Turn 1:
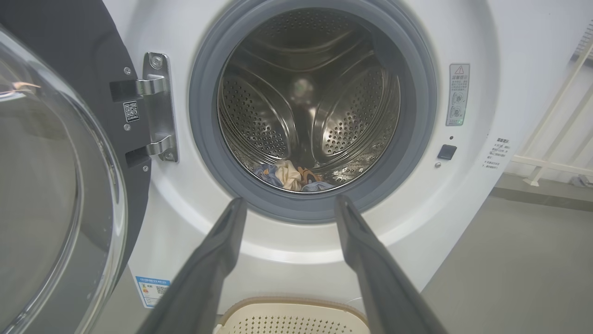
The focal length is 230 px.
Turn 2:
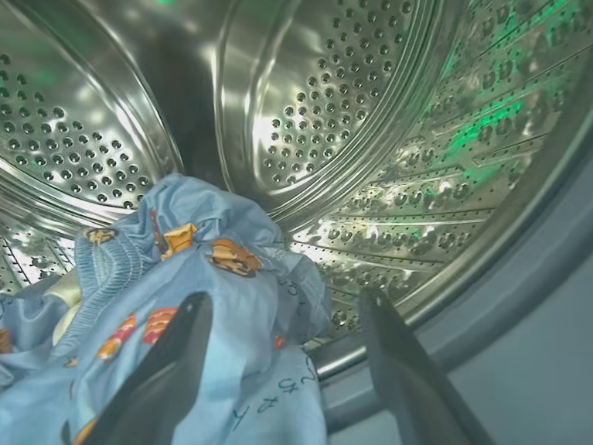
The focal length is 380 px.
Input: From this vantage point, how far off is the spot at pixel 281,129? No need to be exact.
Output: 41 cm
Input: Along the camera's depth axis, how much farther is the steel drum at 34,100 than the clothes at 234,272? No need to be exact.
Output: 17 cm
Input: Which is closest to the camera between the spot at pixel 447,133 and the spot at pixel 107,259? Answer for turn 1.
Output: the spot at pixel 107,259
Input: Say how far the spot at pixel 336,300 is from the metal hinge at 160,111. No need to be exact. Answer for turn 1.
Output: 47 cm
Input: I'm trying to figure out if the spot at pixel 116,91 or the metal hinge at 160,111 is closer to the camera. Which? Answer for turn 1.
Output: the spot at pixel 116,91
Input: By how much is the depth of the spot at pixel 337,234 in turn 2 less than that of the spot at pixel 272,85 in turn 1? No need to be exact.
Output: 22 cm
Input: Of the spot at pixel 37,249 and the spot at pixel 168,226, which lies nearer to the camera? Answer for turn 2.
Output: the spot at pixel 168,226
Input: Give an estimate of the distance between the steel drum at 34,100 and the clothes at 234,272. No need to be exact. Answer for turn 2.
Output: 31 cm
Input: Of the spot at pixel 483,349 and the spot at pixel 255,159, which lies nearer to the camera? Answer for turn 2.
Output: the spot at pixel 483,349
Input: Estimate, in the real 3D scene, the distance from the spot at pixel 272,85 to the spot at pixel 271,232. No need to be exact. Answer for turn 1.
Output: 41 cm
